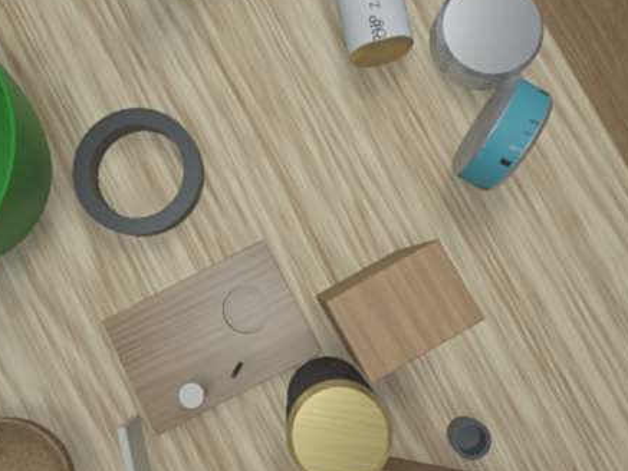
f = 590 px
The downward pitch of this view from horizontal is 85 degrees.
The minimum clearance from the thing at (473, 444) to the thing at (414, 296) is 0.09 m.
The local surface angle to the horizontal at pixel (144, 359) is 0 degrees.
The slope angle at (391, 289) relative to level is 0 degrees.
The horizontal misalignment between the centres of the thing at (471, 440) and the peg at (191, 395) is 0.22 m.
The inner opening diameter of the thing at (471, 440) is 0.02 m.
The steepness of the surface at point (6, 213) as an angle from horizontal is 87 degrees.
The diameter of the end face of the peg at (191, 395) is 0.02 m.
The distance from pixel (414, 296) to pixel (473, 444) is 0.20 m.
